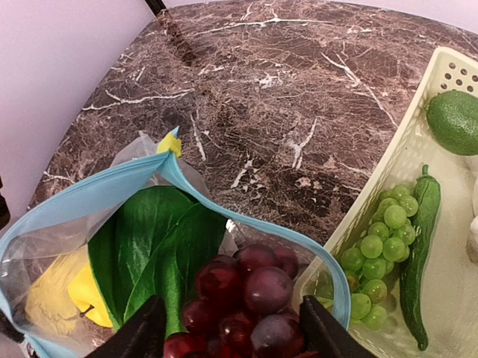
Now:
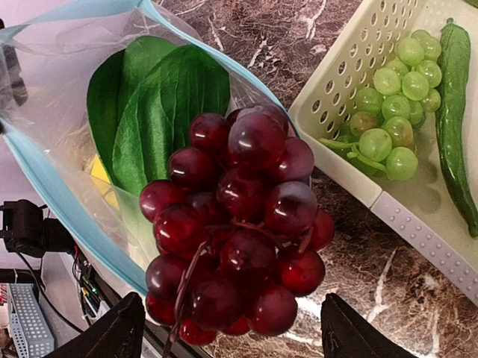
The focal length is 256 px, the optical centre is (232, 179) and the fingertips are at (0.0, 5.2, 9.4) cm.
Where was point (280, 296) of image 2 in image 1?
out of view
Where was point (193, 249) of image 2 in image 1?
out of view
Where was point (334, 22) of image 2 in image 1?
[321, 155]
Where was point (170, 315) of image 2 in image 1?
out of view
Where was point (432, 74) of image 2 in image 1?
[408, 236]
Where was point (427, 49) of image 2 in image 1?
[407, 210]
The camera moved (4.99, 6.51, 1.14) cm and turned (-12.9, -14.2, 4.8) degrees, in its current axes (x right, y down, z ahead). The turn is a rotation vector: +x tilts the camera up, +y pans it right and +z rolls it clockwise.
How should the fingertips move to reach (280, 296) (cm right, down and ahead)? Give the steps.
Match in image 1: out of view, so can't triangulate
Depth by eye ≈ 8.5 cm
Right of the camera ≈ 1.7 cm
Down from the camera ≈ 4.2 cm
From the fingertips = (right, down, depth) - fingertips = (1.7, 4.2, 8.5) - (0.0, 5.2, 9.4) = (1.7, -1.0, -0.9) cm
Would closing now pinch that exact spot? maybe
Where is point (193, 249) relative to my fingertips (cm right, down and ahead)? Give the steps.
Match in image 1: out of view, so can't triangulate
Depth by eye ≈ 9.2 cm
Right of the camera = (x - centre x) × depth / focal length = (193 - 232) × 9.2 / 256 = -1.4 cm
Down from the camera = (y - centre y) × depth / focal length = (249 - 179) × 9.2 / 256 = 2.5 cm
From the fingertips = (right, down, depth) - fingertips = (-1.4, 2.5, 9.2) - (0.0, 5.2, 9.4) = (-1.4, -2.7, -0.2) cm
Would closing now pinch that exact spot? no
